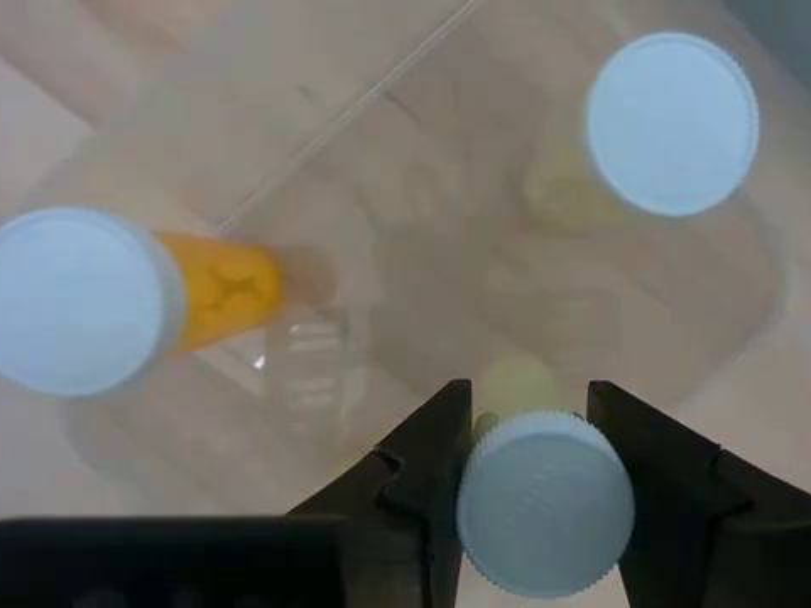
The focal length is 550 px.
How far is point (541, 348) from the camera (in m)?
0.153
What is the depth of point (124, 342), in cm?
7.8
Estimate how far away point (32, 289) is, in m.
0.078
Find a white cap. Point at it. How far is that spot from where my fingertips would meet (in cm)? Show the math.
Where the fingertips would meet: at (540, 398), depth ≈ 10.9 cm
White cap: at (73, 279), depth ≈ 7.8 cm
Forward = object depth - fingertip depth = 7.8 - 10.9 = -3.1 cm
Right of the fingertips ≈ -7.0 cm
Down from the fingertips ≈ -2.2 cm
Total distance = √(forward² + right² + down²) = √((-3.1)² + (-7.0)² + (-2.2)²) = 8.0 cm
